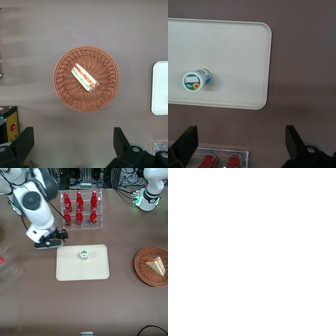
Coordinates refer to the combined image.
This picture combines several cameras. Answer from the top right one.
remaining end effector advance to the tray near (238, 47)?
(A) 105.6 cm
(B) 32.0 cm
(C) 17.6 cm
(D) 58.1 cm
B
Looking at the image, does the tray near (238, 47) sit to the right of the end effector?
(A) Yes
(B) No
B
